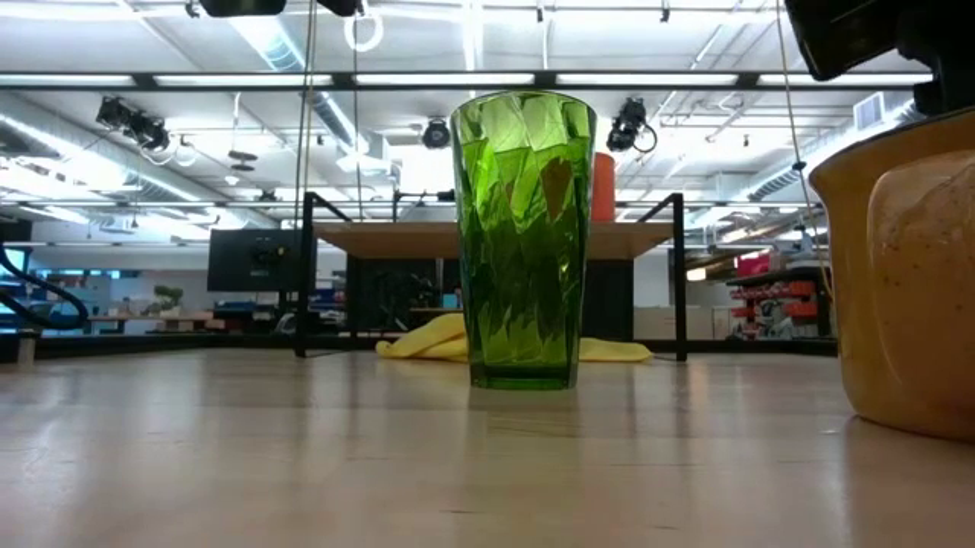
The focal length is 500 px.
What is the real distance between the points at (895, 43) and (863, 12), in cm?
3.7
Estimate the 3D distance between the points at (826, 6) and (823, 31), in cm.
1.2
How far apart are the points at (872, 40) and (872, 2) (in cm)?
3.1
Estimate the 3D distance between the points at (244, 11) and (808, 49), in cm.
35.8
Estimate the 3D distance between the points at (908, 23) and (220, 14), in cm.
38.7
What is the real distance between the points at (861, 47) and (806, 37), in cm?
3.8
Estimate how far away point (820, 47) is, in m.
0.274
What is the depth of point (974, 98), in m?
0.207
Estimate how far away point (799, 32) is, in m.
0.269
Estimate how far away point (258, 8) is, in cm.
35.0
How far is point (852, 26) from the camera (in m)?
0.260
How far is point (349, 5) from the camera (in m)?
0.286
